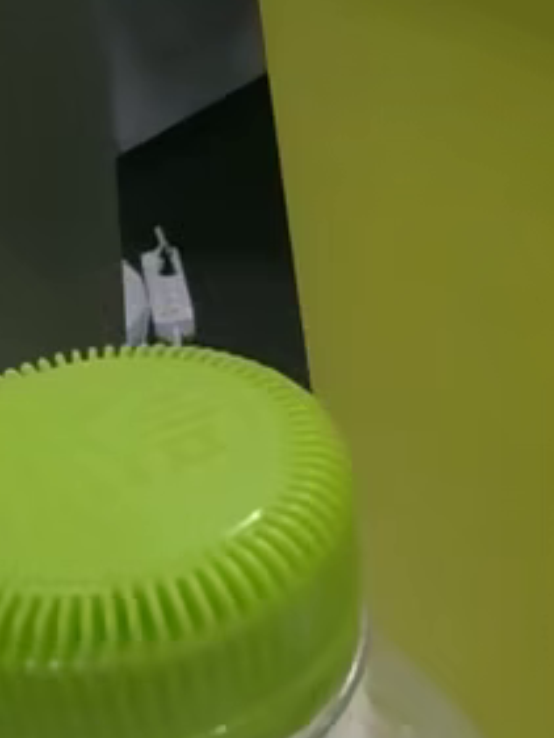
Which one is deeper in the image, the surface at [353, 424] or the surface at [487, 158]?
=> The surface at [353, 424].
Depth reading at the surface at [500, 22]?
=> 9.7 centimeters.
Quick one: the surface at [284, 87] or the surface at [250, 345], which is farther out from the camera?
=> The surface at [250, 345].
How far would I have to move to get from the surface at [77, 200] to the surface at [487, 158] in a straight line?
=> 21.9 centimeters.
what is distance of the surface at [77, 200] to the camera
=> 30.8 centimeters.
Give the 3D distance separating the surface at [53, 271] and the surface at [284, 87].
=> 18.1 centimeters.
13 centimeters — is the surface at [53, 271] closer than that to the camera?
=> No.
